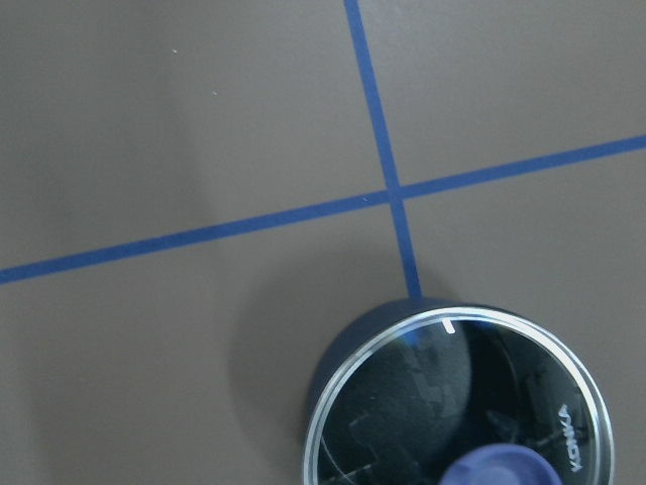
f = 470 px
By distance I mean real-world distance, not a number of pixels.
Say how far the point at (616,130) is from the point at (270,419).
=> approximately 335 millimeters
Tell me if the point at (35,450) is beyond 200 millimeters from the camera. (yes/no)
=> yes
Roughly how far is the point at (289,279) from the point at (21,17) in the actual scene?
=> approximately 258 millimeters
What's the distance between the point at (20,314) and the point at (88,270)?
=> approximately 55 millimeters
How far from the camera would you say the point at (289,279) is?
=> approximately 336 millimeters
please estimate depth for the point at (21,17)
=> approximately 321 millimeters
